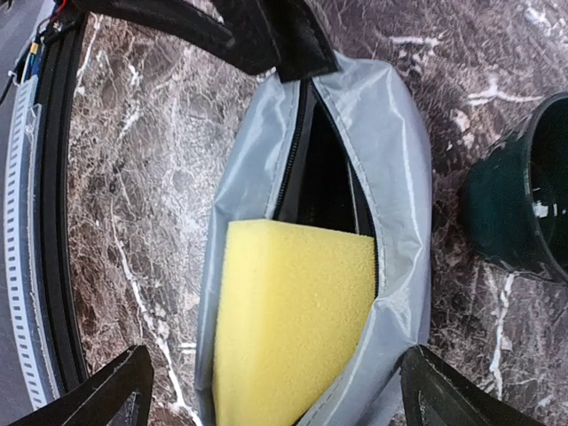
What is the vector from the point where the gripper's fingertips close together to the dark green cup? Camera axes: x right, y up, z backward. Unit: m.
0.099, 0.051, -0.007
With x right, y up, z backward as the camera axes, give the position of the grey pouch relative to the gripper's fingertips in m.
0.020, 0.074, -0.019
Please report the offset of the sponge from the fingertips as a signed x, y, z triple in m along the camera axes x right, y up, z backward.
0.007, 0.029, -0.003
